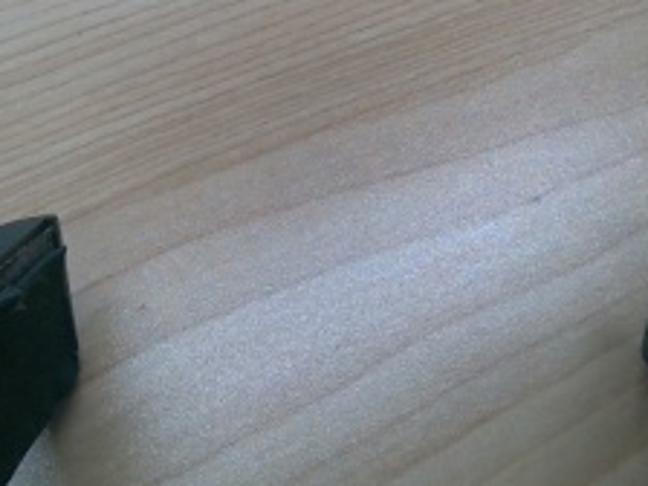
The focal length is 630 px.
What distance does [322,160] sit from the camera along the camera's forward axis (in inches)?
4.71

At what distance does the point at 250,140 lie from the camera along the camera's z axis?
0.121 m

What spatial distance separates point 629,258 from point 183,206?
0.268 ft

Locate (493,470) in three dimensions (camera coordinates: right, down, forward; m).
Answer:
(0.027, 0.036, 0.100)

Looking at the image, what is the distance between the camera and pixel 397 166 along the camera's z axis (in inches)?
4.71

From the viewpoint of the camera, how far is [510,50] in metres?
0.130

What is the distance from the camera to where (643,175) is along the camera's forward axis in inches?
4.72

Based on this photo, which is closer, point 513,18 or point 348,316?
point 348,316

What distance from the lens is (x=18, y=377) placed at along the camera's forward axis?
76 mm

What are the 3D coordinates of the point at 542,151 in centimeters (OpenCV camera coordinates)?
(4.2, -1.8, 12.2)

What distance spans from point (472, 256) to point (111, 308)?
0.064m

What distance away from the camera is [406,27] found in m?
0.131

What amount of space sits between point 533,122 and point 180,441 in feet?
0.289

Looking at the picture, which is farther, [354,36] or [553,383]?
[354,36]

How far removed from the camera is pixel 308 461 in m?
0.100

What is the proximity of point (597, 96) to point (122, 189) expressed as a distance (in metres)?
0.094

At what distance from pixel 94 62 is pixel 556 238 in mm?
97

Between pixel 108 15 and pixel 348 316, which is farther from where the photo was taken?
pixel 108 15

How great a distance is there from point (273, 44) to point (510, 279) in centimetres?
6.6

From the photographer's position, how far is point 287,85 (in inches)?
4.96

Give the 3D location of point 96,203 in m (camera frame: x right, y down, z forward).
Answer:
(-0.042, -0.007, 0.116)
